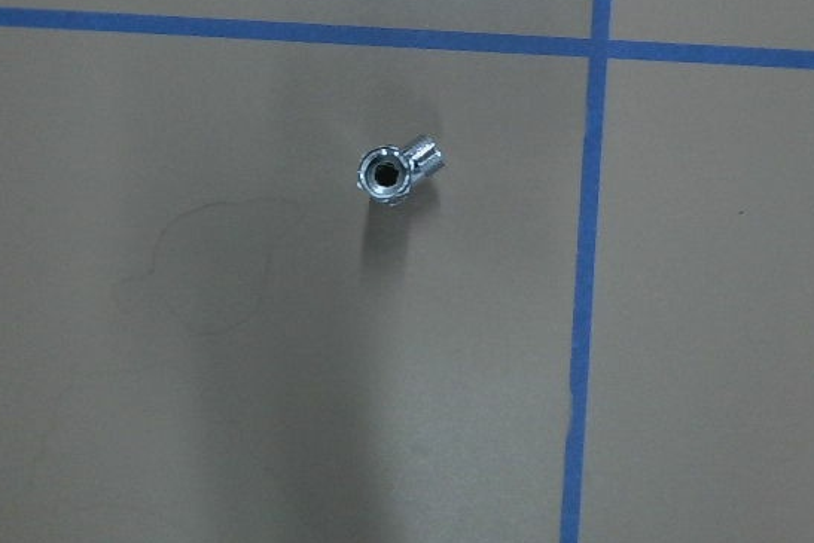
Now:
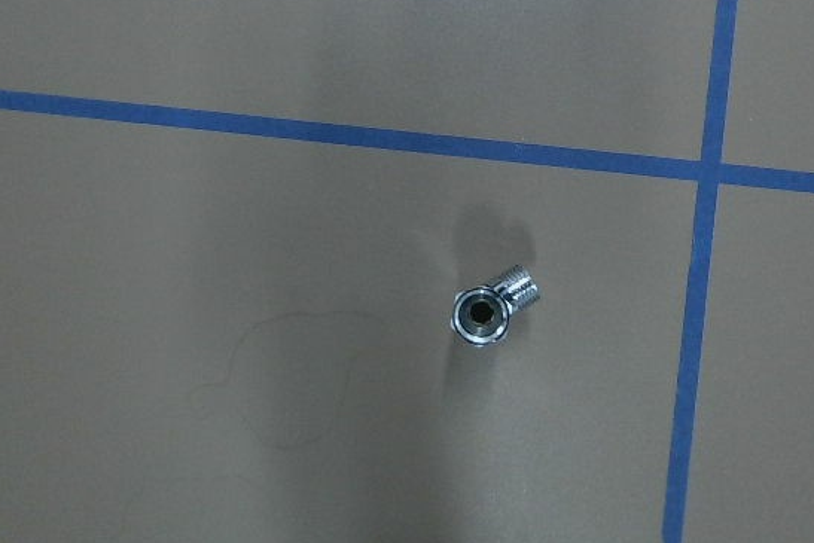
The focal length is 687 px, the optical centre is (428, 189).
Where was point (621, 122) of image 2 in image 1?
[516, 6]
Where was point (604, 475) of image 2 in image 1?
[515, 334]
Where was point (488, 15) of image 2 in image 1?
out of view
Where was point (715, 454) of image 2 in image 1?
[615, 308]
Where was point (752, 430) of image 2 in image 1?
[647, 284]
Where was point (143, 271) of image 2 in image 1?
[68, 168]
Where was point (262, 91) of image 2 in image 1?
out of view
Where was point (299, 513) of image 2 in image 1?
[231, 390]
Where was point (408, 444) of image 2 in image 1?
[331, 317]
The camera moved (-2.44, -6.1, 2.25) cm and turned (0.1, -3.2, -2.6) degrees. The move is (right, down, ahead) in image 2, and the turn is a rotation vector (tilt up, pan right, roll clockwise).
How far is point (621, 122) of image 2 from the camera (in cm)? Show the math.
In image 1: (516, 6)
Lens distortion: small
With the camera's turn undone = (516, 6) rotated by (-0.1, 3.2, 2.6) degrees = (564, 11)
Shift in y = 11 - 122 = -111 px
Pixels from centre = 11 - 189 = -178 px
Depth = (focal length * move down - pixels from centre * move ahead) / shift = (687 * (-6.1) - (-178) * 2.25) / (-111) = (-4190.7 - (-400.5)) / (-111) = -3790.2 / (-111) = 34.1 cm
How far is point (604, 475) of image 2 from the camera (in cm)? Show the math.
In image 1: (515, 334)
Lens distortion: small
With the camera's turn undone = (515, 334) rotated by (-0.1, 3.2, 2.6) degrees = (548, 341)
Shift in y = 341 - 475 = -134 px
Pixels from centre = 341 - 189 = 152 px
Depth = (focal length * move down - pixels from centre * move ahead) / shift = (687 * (-6.1) - 152 * 2.25) / (-134) = (-4190.7 - 342) / (-134) = -4532.7 / (-134) = 33.8 cm
